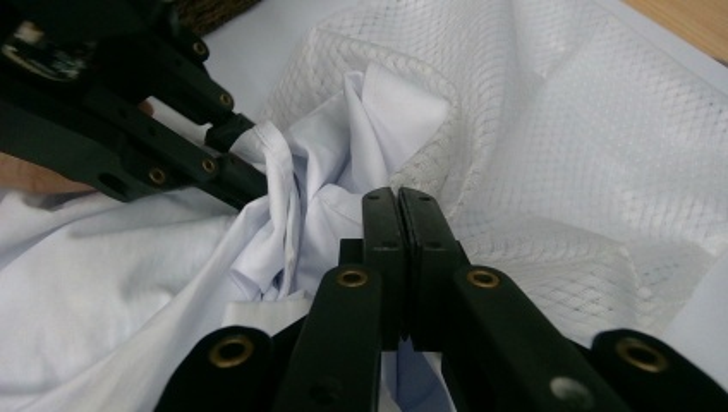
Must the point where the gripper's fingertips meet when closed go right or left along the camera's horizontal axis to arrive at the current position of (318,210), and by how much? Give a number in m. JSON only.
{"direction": "left", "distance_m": 0.027}

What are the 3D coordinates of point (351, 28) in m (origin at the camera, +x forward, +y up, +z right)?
(0.256, 0.122, -0.008)

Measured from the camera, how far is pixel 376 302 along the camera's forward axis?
64 mm

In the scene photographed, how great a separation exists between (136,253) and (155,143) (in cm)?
7.5

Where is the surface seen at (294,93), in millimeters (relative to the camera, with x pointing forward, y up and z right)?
(226, 68, -42)

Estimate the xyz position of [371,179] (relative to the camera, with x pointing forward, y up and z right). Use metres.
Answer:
(0.149, 0.010, 0.003)

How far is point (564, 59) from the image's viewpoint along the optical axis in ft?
0.812

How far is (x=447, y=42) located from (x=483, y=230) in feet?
0.421

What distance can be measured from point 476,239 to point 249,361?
0.167 m

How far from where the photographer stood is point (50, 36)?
0.362 feet

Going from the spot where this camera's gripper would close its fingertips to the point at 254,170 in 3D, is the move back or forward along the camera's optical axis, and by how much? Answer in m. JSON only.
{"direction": "forward", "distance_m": 0.060}

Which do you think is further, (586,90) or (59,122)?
(586,90)

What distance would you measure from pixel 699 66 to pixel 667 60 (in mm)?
46

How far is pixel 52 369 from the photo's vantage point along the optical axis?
168 mm

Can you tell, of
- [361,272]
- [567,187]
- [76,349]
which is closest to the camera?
[361,272]

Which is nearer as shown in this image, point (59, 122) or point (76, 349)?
point (59, 122)

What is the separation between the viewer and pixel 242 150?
0.175 m

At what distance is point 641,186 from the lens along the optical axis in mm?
215

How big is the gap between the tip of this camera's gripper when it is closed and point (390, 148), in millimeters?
59

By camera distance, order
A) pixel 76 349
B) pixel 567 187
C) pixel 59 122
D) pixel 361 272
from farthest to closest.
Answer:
pixel 567 187
pixel 76 349
pixel 59 122
pixel 361 272

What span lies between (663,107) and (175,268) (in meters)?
0.294

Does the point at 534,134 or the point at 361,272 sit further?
the point at 534,134

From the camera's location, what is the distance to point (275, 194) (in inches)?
6.27

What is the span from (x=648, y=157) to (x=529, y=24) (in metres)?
0.116

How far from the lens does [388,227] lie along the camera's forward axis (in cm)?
8.7

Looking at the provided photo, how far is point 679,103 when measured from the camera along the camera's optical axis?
0.732ft

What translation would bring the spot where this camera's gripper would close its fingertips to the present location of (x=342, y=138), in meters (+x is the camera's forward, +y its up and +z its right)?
(0.056, 0.037, -0.018)
